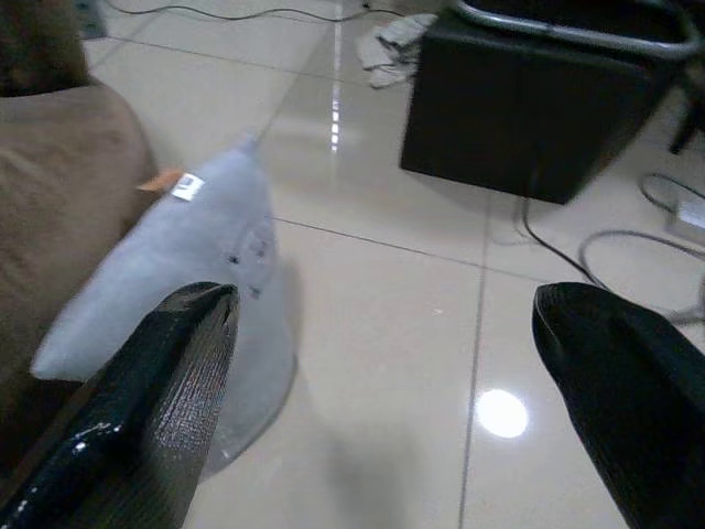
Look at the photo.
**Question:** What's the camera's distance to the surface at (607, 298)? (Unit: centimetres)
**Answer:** 8.5

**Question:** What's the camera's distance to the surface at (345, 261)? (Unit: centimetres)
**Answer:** 83.2

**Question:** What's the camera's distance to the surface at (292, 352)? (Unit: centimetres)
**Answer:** 65.9

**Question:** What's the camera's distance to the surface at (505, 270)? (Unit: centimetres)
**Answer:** 83.3

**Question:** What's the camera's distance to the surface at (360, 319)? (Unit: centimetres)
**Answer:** 76.8

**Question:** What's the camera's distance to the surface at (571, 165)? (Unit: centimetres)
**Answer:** 85.0

